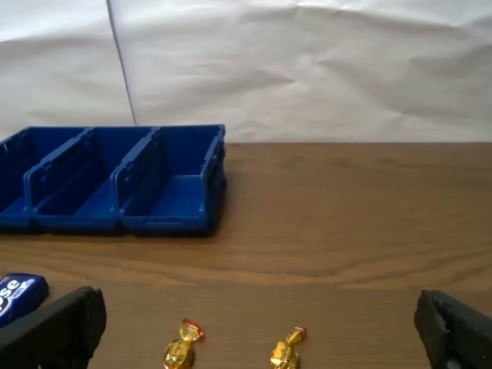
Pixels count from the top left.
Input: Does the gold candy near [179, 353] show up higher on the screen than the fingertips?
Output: No
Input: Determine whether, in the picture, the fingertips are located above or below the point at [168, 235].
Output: Below
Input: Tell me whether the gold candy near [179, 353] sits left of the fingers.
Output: Yes
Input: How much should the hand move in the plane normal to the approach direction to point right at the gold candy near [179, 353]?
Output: Left 2.6 in, down 6.2 in
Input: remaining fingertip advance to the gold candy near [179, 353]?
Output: 3.5 in
